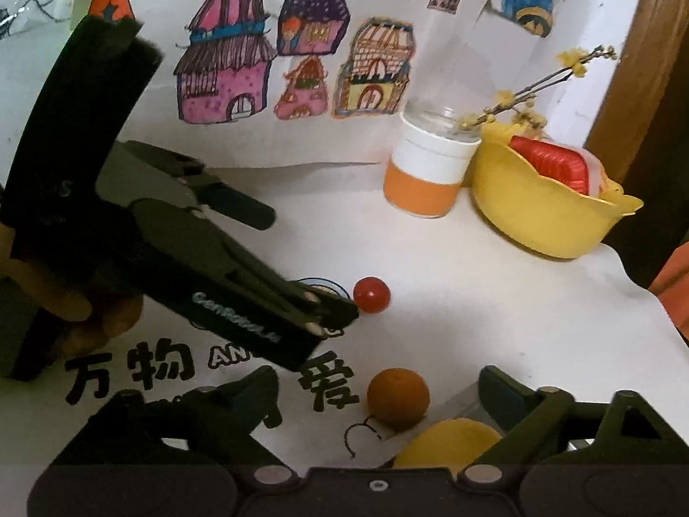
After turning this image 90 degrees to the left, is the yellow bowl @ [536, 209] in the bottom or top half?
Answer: top
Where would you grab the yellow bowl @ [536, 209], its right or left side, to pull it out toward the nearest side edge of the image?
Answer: right
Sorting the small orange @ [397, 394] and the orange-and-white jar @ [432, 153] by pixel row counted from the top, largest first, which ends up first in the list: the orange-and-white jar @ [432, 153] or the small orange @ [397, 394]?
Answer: the small orange
